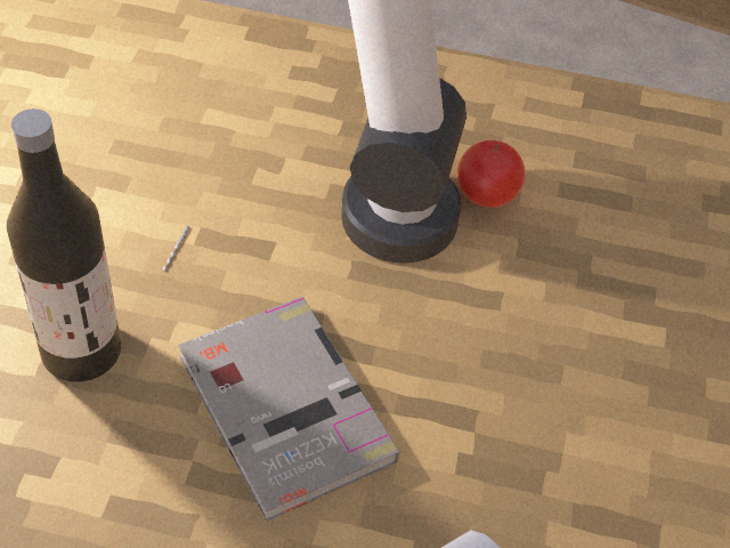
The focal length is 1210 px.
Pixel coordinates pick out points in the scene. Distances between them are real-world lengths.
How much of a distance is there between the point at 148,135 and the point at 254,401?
0.374 m

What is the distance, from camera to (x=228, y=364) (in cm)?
112.3

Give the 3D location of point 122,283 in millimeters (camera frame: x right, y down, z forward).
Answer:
(-240, 10, 1197)

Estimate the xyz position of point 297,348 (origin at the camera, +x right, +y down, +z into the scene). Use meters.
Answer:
(-0.064, 0.070, 1.139)

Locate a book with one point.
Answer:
(286, 407)

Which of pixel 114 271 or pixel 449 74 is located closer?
pixel 114 271

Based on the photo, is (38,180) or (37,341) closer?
(38,180)

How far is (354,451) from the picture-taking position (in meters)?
1.075

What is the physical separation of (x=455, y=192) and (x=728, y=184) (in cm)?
31.3

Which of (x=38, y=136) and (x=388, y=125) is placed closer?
(x=38, y=136)

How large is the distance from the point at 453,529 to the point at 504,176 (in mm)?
376

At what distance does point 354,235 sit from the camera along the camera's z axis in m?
1.232

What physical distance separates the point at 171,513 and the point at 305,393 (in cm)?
16.1

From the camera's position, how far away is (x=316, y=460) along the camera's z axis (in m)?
1.067

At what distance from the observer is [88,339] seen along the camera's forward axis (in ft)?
3.540

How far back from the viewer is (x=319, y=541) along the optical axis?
1.041m

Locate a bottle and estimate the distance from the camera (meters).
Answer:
[61, 259], 0.983 meters

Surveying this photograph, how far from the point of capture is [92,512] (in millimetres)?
1045

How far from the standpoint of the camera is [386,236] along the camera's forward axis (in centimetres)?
120.9
